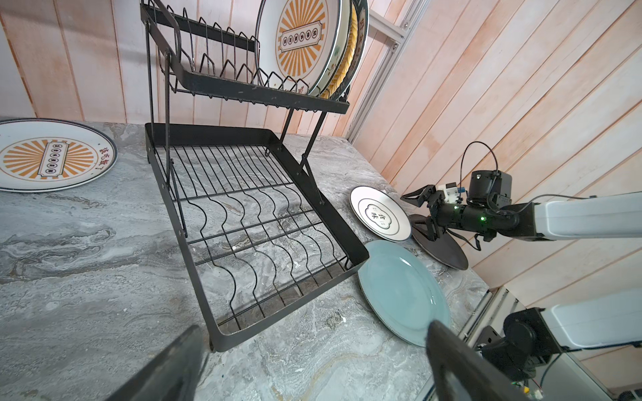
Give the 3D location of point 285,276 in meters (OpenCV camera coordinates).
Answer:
(-0.053, 0.116, 0.402)

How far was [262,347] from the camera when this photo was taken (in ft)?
1.03

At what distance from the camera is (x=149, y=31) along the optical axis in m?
0.28

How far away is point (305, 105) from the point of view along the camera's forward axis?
33.5 cm

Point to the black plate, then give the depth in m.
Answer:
(444, 250), 0.649 m

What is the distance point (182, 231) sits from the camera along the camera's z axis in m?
0.32

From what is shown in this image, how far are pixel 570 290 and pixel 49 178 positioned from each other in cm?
112.3

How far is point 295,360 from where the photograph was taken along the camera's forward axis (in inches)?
12.61

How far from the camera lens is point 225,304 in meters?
0.33

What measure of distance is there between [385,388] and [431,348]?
1.091 feet

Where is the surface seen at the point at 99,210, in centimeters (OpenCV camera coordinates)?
(-33.9, 0.4, 35.4)

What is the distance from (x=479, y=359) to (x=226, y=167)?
54.6 centimetres

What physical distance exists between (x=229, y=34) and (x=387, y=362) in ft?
1.94

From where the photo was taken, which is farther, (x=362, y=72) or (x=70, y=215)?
(x=362, y=72)

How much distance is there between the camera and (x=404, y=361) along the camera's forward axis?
0.38m

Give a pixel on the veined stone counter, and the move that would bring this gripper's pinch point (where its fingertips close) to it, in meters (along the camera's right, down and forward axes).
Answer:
(87, 242), offset (-0.320, -0.004, 0.223)

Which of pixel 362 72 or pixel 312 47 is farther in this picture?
pixel 362 72

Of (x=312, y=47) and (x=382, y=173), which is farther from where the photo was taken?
(x=382, y=173)

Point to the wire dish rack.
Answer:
(263,97)

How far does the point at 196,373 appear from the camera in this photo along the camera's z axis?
3.42 inches

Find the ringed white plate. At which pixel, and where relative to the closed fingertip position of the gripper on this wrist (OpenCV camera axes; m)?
(381, 213), offset (0.197, -0.032, 0.570)
